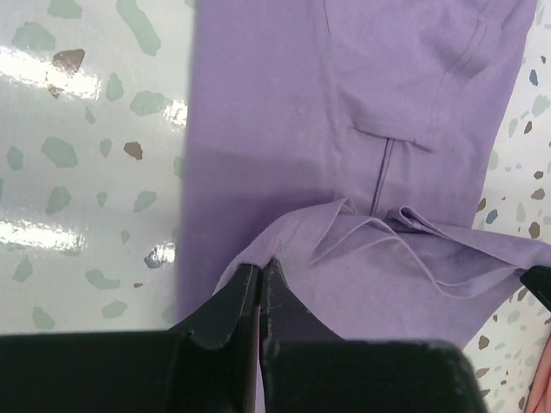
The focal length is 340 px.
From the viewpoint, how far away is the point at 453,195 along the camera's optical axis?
0.281 metres

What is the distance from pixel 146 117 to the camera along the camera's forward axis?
7.41 inches

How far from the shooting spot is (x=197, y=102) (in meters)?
0.196

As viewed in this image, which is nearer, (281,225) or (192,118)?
(281,225)

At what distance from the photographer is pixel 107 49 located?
0.575 feet

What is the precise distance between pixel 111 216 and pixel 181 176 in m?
0.045

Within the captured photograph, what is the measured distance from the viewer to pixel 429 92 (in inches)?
9.60

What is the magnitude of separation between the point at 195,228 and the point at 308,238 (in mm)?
84

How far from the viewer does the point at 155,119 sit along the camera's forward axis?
190mm

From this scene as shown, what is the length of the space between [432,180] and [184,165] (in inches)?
7.63

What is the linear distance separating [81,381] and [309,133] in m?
0.205

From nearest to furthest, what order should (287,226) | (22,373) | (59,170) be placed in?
(22,373), (287,226), (59,170)

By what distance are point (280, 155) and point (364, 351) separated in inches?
7.55

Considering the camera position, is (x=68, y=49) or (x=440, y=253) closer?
(x=68, y=49)

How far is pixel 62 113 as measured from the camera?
0.174m

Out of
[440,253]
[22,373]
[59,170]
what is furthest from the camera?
[440,253]

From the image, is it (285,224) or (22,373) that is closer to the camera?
(22,373)

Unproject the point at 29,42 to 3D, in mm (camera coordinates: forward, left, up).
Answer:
(163, 118, 79)

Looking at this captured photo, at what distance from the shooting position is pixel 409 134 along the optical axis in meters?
0.243

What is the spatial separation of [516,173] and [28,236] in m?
0.383

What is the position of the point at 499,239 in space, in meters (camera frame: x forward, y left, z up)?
(0.211, -0.143, -0.021)

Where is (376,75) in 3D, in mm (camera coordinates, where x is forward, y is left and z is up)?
(224, -67, 88)

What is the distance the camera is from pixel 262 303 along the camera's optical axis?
93 mm
